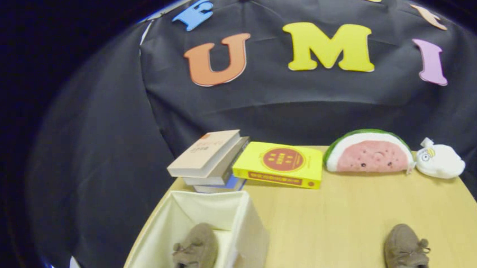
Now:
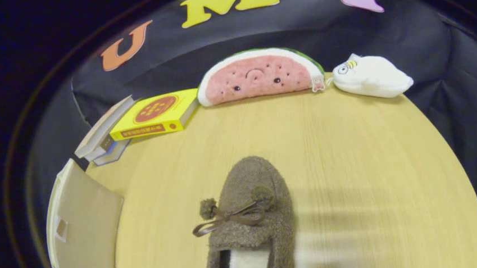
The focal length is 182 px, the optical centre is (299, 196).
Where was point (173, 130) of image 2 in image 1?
[308, 187]
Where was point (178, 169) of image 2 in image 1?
[337, 224]
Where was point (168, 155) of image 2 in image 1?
[318, 210]
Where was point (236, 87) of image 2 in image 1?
[363, 164]
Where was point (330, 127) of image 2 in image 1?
[422, 204]
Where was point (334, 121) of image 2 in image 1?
[423, 200]
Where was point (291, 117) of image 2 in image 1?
[399, 195]
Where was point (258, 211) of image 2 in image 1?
[420, 253]
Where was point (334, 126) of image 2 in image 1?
[424, 204]
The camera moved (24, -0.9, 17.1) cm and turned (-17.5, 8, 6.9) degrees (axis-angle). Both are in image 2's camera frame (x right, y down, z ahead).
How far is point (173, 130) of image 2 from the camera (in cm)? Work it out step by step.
Match in image 1: (308, 187)
Lens distortion: too large to triangulate
Depth by eye ≈ 32.1 cm
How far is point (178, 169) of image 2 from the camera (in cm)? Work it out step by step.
Match in image 1: (337, 224)
Lens distortion: too large to triangulate
Depth by eye ≈ 26.0 cm
